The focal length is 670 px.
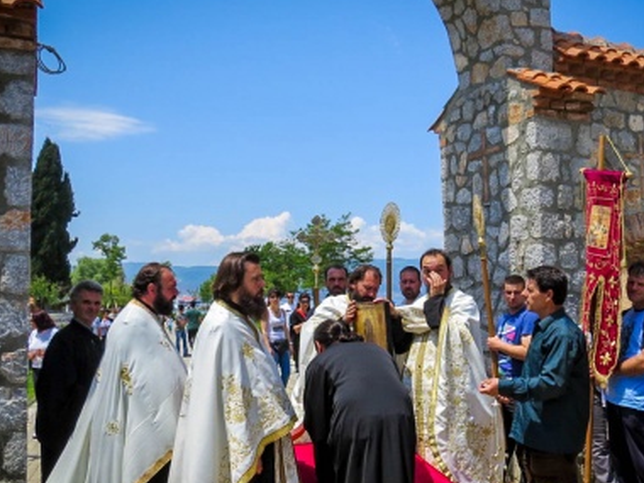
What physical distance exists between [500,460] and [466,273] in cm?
296

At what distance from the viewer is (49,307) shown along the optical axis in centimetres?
3114

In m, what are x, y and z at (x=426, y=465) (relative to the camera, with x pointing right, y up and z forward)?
(0.70, -1.52, 4.45)

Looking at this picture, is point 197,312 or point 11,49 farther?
point 197,312

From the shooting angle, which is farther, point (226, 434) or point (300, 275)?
point (300, 275)

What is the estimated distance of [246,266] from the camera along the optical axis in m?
3.84

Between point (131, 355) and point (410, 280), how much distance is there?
93.3 inches

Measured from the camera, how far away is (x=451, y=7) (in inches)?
305

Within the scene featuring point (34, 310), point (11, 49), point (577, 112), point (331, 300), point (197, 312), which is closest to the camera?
point (11, 49)

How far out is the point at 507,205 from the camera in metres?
6.84

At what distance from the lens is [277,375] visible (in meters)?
3.79

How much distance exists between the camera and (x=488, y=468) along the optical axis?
4787mm

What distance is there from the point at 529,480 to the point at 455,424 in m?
1.08

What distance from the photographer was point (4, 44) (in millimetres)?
4581

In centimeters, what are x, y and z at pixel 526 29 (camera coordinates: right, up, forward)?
(221, 229, 719)

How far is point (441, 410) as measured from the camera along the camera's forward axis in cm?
483

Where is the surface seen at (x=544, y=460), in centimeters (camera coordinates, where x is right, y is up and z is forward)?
(124, -122, 359)

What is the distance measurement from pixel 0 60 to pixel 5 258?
1.27 meters

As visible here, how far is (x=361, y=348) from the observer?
4.00 meters

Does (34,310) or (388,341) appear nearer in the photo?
(388,341)

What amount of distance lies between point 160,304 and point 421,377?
2018 mm

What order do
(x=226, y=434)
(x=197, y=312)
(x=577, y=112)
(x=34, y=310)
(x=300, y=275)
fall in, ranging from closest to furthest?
(x=226, y=434) → (x=577, y=112) → (x=34, y=310) → (x=197, y=312) → (x=300, y=275)

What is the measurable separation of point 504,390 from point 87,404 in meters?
2.43
